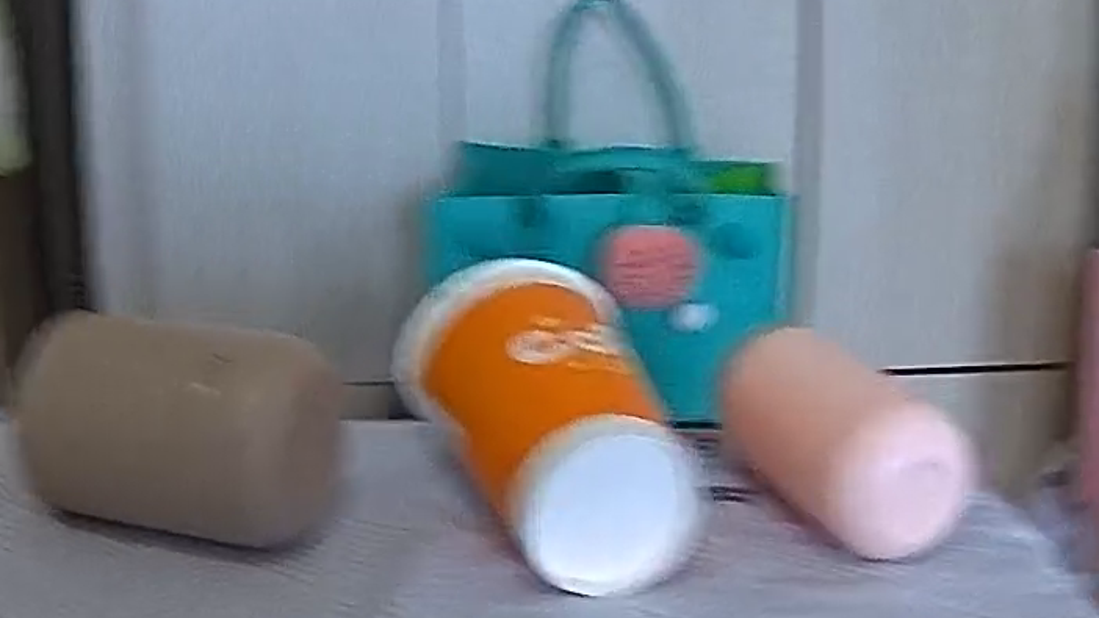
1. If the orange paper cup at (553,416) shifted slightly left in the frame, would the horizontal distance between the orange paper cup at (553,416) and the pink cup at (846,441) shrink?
no
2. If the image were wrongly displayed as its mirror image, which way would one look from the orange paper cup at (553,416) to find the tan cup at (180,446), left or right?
right
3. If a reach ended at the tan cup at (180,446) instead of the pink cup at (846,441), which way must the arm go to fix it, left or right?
right
